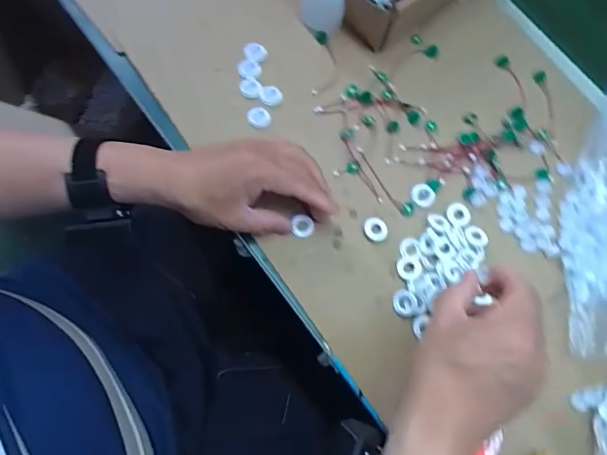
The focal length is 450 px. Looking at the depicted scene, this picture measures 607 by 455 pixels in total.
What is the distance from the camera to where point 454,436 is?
0.972 feet

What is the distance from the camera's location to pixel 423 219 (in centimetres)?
46.6

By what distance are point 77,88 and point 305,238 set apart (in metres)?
1.067

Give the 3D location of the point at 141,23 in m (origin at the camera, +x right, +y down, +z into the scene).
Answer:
(-0.238, -0.298, 0.662)

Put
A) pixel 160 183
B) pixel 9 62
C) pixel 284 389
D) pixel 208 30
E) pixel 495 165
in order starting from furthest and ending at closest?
pixel 9 62, pixel 208 30, pixel 284 389, pixel 495 165, pixel 160 183

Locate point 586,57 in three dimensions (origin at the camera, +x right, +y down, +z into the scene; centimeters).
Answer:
(56.9, -34.3, 90.7)

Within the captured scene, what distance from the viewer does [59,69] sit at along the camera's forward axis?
120.3 cm

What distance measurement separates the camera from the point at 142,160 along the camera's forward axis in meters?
0.416

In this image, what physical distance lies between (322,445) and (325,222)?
284 mm

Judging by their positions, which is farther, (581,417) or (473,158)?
(473,158)

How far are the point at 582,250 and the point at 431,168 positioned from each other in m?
0.171

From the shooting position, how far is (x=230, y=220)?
417mm

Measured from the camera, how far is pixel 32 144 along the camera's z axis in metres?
0.403

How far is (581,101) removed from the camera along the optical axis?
522mm

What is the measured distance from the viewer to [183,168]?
0.411 metres

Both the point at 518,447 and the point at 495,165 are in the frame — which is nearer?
the point at 518,447

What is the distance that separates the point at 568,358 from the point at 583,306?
0.173 ft

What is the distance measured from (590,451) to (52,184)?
544 millimetres

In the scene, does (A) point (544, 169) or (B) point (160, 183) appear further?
(A) point (544, 169)

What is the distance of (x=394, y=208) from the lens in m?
0.472

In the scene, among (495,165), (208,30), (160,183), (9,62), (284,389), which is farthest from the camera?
(9,62)

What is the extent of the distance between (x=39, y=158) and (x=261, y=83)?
0.233m

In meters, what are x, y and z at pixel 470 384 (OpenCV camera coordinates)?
(0.110, 0.104, 0.298)
